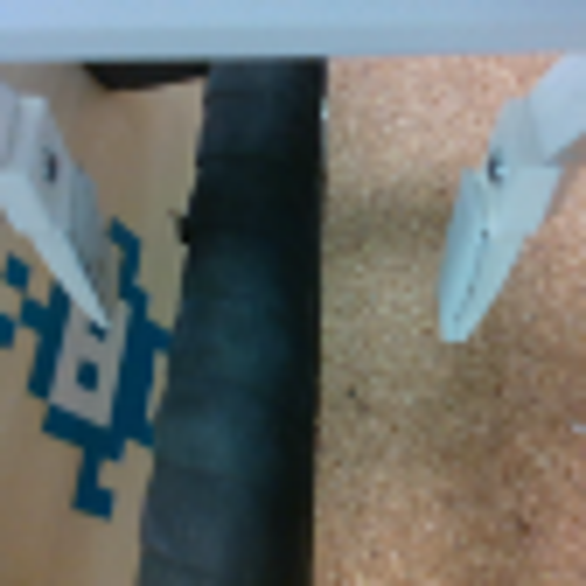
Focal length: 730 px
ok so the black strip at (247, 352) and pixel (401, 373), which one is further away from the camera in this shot Pixel (401, 373).
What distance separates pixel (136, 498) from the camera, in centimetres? 22.2 centimetres.
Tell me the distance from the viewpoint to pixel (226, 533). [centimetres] 13.2 centimetres.
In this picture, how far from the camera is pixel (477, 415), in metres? 0.270 metres.
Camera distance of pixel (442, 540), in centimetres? 25.7 centimetres.
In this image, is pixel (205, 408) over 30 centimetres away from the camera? No.
